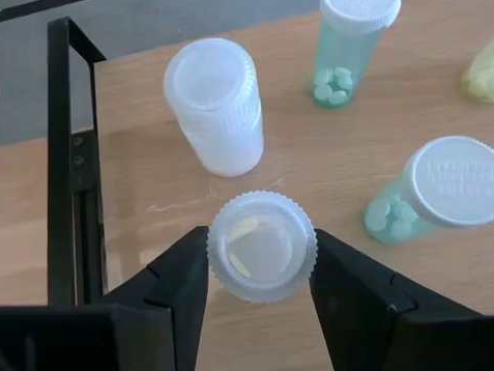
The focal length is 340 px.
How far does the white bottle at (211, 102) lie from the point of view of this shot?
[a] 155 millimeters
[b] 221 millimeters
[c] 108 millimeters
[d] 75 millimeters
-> c
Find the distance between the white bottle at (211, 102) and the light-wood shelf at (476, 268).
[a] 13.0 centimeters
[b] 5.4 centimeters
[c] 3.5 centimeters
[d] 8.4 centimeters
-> a
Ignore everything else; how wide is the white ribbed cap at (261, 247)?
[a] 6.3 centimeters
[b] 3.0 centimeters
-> b
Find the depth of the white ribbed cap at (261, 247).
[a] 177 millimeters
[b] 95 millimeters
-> b
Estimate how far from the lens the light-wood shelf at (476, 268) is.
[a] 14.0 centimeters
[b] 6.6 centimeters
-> a
